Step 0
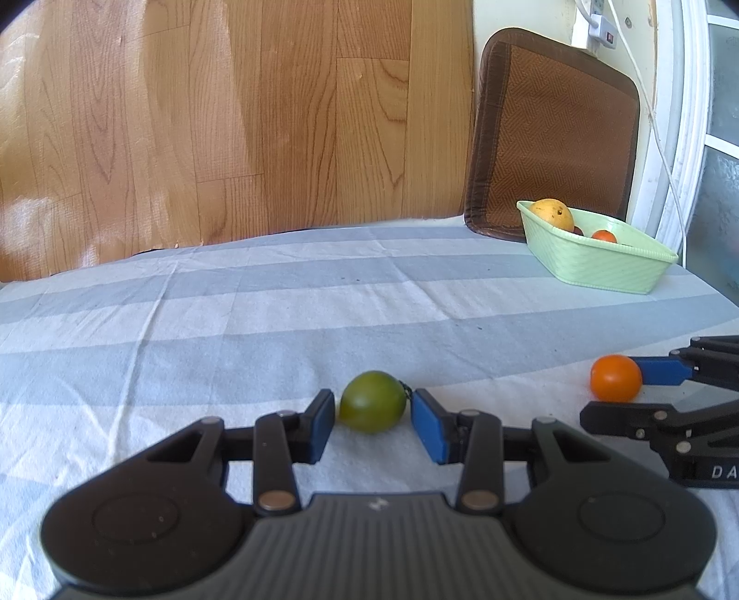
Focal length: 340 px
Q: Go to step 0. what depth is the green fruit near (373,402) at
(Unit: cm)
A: 14.8cm
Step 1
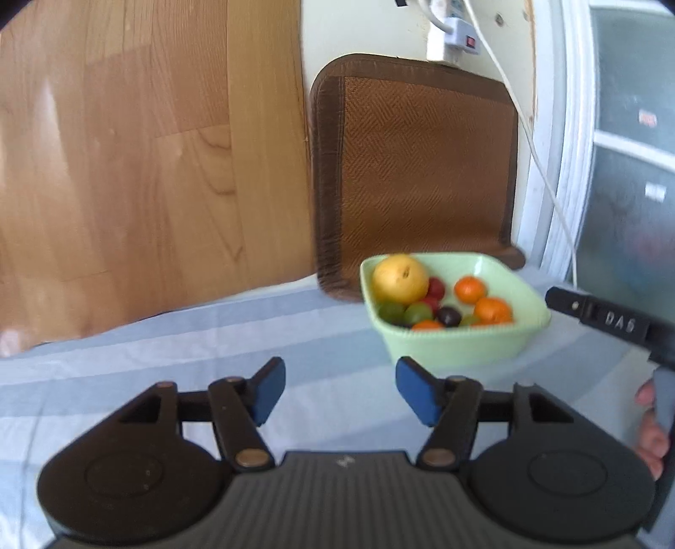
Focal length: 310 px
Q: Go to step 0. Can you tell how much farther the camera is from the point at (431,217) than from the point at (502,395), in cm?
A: 29.2cm
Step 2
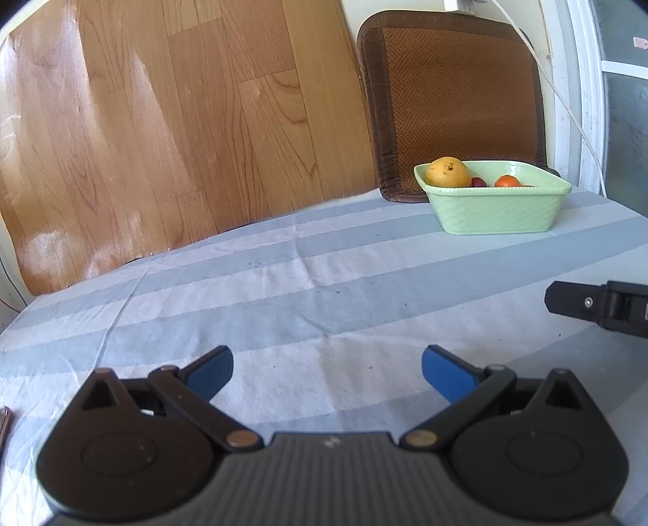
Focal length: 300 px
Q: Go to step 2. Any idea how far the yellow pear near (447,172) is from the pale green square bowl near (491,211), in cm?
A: 10.4cm
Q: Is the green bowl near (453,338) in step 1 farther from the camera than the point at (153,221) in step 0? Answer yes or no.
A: no
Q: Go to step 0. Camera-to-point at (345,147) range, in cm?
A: 39.3cm
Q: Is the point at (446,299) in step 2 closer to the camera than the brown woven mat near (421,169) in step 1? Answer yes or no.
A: yes
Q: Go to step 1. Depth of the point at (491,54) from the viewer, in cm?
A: 26.5cm
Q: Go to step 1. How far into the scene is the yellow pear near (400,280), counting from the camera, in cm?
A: 32.7cm
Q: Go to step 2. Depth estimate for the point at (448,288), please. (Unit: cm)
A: 22.4cm
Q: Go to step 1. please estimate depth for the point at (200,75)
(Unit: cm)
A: 26.4cm
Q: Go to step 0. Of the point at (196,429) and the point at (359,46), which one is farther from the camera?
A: the point at (359,46)
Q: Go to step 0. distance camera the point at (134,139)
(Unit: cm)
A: 30.6cm
